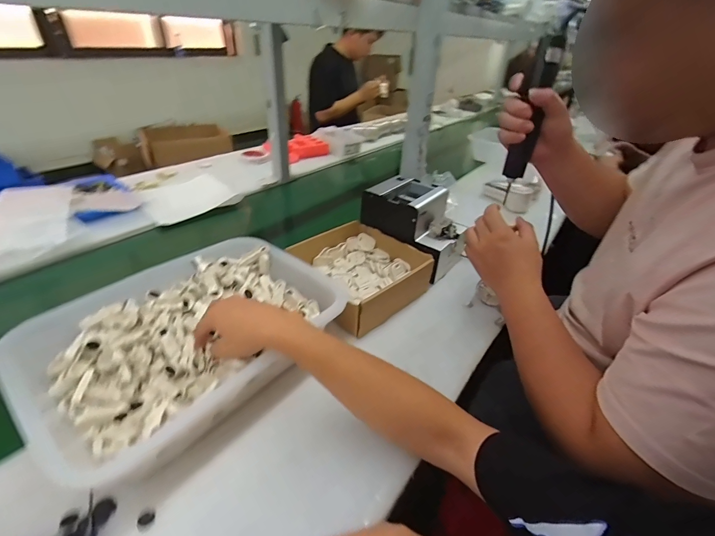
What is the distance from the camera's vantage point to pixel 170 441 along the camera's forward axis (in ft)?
1.166

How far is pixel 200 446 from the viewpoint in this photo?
1.253 feet

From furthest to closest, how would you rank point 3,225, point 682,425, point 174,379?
1. point 3,225
2. point 174,379
3. point 682,425

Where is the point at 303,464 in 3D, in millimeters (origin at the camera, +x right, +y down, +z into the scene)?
(-64, 234, 412)

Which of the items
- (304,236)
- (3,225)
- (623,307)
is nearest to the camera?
(623,307)

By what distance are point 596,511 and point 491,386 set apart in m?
0.259

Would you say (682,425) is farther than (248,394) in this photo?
No

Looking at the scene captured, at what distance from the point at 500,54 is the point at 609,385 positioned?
246.4 centimetres

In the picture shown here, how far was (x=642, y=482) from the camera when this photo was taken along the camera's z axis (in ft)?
1.016

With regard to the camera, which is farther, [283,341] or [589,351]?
[589,351]

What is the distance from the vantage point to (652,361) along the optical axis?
30.2 cm

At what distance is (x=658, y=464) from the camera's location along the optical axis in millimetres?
296

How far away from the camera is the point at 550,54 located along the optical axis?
0.483m

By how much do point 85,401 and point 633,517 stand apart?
56.0 cm

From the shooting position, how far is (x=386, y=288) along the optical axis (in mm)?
603

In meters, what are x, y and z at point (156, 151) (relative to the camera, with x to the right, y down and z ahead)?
(-1.371, -0.793, 2.352)

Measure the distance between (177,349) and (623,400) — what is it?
488mm

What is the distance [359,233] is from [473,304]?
0.258m

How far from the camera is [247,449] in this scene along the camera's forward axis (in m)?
0.400

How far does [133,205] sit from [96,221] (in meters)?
0.098

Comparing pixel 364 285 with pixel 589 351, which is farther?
pixel 364 285

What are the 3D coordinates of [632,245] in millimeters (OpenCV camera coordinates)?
(373, -31, 468)

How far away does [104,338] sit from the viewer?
16.89 inches
